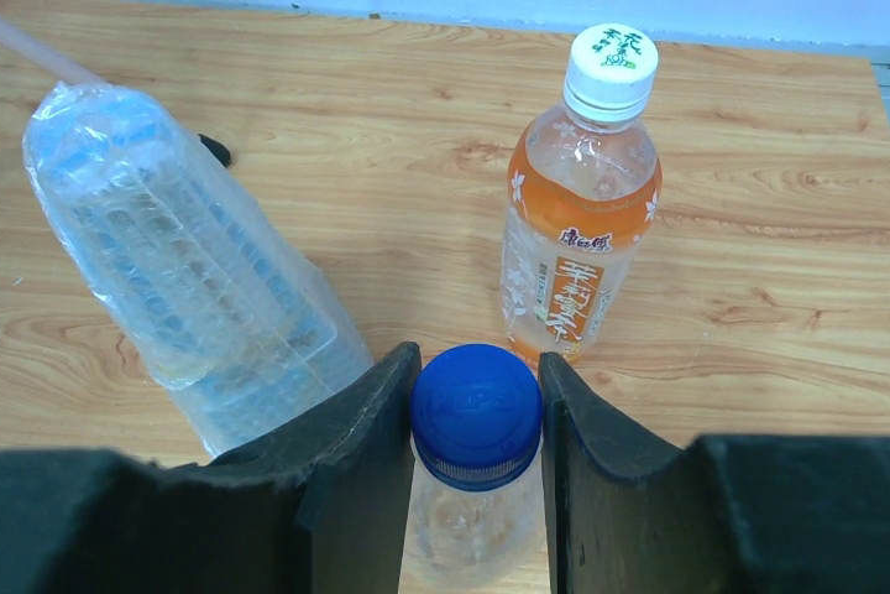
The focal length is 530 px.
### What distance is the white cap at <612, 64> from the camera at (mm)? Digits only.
173

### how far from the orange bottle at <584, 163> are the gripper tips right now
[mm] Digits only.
92

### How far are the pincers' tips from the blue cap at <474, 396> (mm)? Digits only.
30

